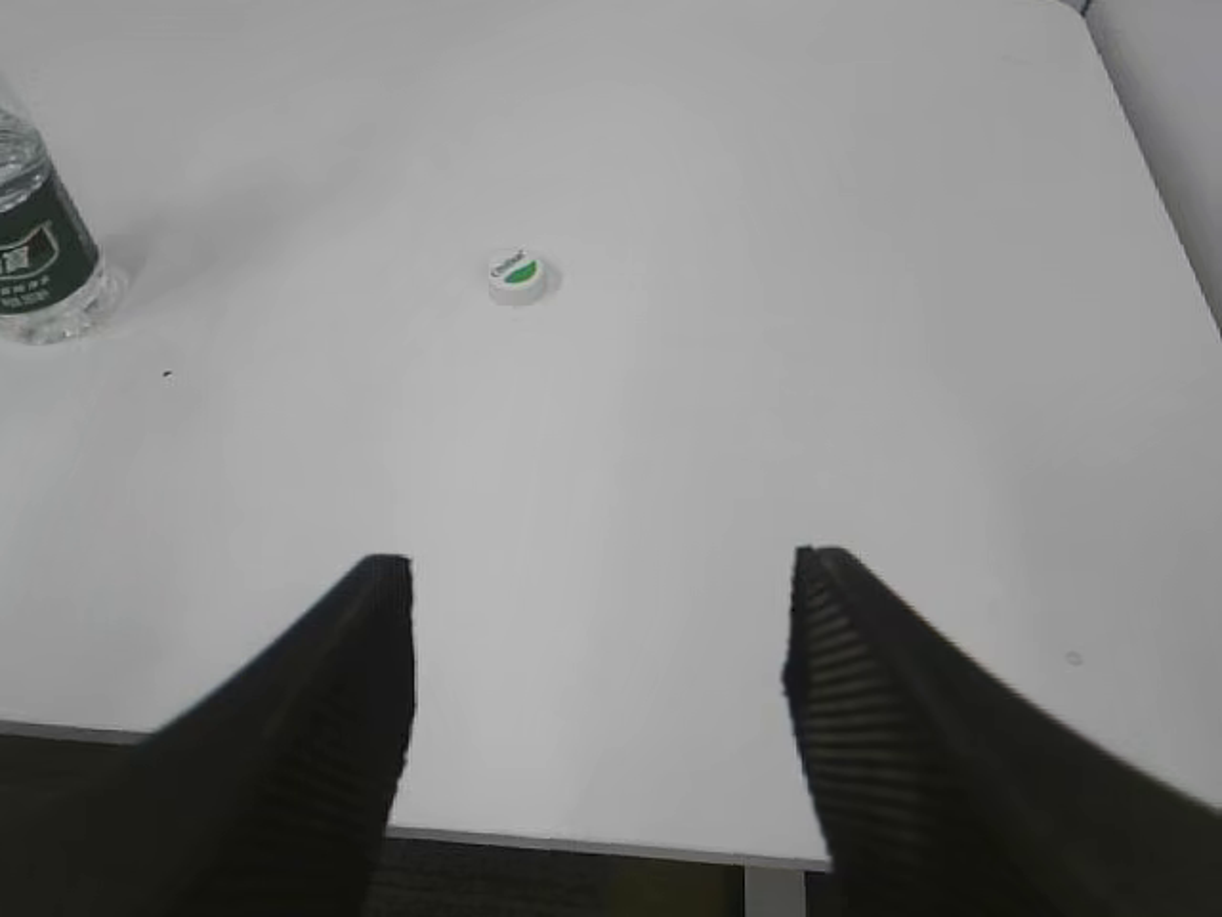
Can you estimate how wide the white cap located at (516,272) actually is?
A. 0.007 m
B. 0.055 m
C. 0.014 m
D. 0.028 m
D
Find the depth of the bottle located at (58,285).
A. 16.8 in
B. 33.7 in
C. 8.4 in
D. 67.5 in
A
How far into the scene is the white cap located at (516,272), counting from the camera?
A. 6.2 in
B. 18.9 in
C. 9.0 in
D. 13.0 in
B
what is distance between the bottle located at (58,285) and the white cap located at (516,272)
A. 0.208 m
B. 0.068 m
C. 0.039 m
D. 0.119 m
A
